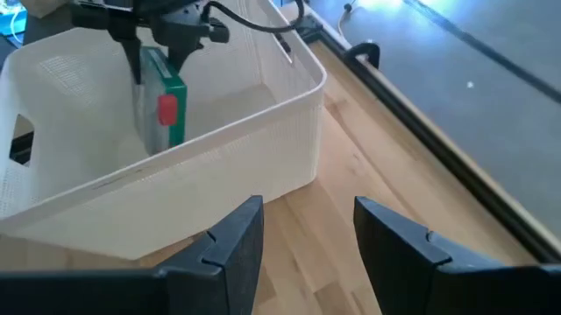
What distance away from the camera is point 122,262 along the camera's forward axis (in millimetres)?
439

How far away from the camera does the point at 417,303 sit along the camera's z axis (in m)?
0.07

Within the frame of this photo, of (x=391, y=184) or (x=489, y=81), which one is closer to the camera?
(x=391, y=184)

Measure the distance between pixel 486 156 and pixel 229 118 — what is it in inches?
54.49

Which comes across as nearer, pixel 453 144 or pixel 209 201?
pixel 209 201

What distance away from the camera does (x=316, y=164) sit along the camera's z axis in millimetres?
424

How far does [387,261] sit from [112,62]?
20.95 inches

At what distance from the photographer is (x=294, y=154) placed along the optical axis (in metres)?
0.36

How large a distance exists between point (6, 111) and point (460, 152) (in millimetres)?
629

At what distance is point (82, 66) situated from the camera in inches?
17.63

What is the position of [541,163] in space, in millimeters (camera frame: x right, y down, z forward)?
(1212, 22, 1335)

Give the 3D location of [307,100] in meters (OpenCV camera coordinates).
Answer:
(0.022, -0.059, 0.286)

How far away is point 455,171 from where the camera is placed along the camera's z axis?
438mm

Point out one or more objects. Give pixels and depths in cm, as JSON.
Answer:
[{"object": "box", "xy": [164, 110], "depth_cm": 34.7}]

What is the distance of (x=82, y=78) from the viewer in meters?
0.46

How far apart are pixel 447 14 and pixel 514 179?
4.363 ft

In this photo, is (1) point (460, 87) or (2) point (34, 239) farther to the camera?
(1) point (460, 87)

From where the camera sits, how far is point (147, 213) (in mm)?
338
